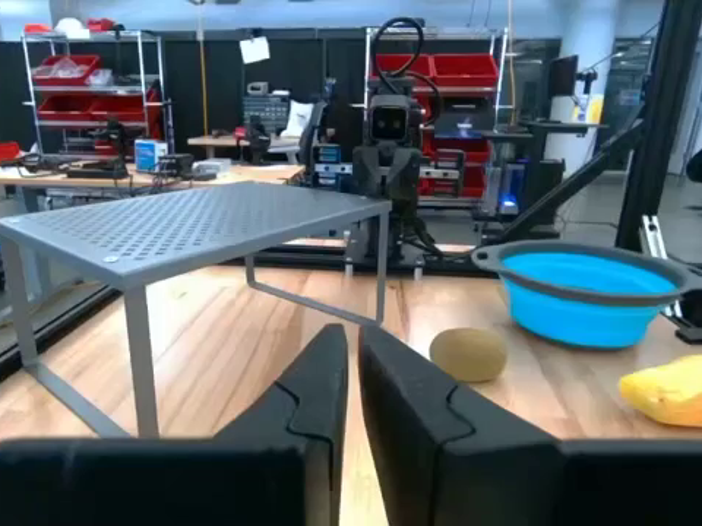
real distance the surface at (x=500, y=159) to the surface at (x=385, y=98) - 3.72 m
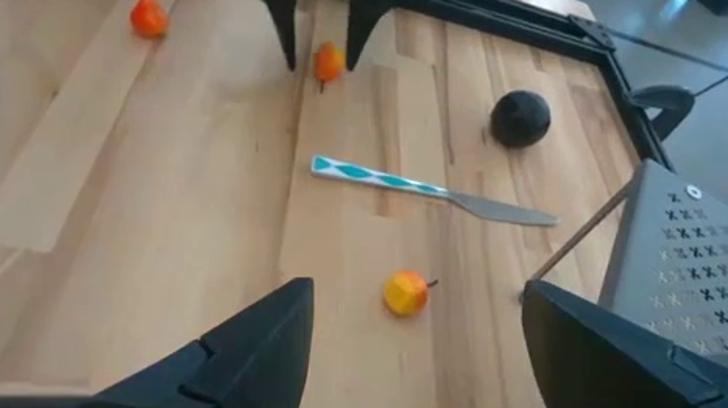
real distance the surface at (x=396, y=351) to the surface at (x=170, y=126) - 0.25 m
